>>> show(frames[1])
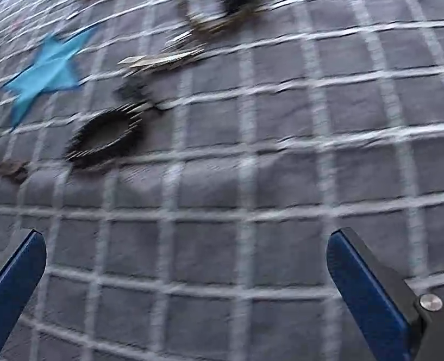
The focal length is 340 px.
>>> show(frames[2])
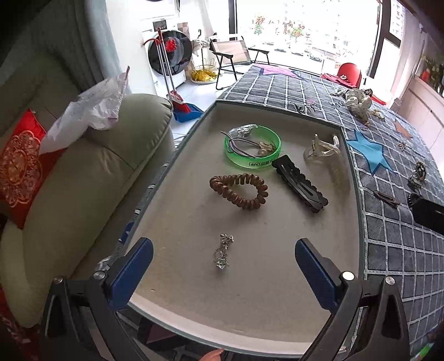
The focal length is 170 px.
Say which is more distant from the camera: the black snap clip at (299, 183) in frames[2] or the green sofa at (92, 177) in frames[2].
green sofa
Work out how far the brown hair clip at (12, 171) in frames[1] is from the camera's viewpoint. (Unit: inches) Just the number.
9.2
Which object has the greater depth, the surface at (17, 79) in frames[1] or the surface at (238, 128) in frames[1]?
surface at (17, 79) in frames[1]
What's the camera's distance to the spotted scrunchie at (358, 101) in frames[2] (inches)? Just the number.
11.5
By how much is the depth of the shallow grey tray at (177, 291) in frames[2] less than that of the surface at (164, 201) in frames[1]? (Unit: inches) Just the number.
2.1
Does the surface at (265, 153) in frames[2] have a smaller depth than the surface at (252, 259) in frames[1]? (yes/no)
No.
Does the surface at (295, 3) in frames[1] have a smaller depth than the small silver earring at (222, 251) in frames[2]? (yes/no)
No.
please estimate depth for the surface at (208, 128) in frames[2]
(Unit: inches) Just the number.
9.4
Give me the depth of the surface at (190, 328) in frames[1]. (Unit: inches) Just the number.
6.1
